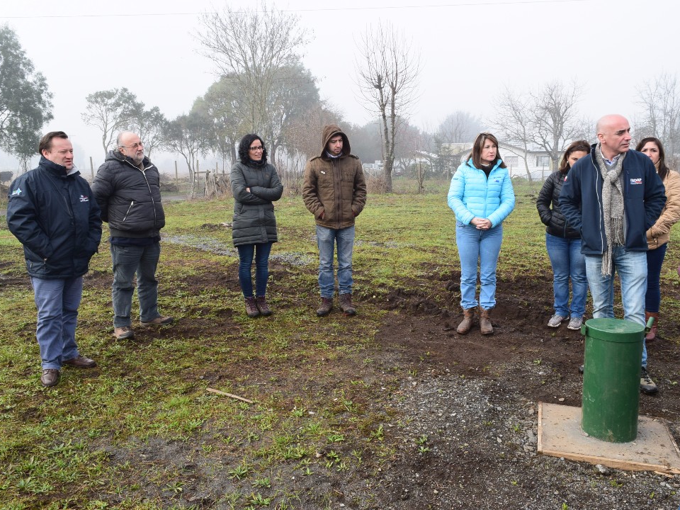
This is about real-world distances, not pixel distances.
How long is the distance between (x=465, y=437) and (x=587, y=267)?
1.77 metres

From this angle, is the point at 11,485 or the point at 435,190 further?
the point at 435,190

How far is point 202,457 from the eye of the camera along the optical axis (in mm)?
3188

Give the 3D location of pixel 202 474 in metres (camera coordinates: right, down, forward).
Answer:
(-0.81, 1.29, 3.01)

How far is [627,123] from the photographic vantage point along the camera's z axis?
3.71 metres

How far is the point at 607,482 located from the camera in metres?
2.86

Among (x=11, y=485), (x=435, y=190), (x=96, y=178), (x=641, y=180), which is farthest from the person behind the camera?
(x=435, y=190)

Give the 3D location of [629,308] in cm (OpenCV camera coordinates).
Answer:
(221, 41, 390)

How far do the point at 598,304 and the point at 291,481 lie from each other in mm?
2741

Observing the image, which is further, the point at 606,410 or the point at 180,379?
the point at 180,379

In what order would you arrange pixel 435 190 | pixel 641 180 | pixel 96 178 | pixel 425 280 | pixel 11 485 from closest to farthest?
pixel 11 485
pixel 641 180
pixel 96 178
pixel 425 280
pixel 435 190

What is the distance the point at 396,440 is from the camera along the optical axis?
131 inches

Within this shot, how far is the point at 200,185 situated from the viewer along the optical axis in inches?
1135

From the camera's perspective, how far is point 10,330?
5669 millimetres

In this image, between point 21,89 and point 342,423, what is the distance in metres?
30.0

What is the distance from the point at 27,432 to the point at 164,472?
1.18 m

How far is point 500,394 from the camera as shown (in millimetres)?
3957

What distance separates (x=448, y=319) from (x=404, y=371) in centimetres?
157

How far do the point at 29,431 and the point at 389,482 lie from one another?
2.47 metres

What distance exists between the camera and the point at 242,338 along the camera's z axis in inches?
210

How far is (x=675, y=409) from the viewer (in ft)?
12.0

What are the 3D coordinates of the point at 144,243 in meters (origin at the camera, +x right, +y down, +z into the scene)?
(-2.00, -0.12, 5.26)

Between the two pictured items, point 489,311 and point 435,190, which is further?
point 435,190
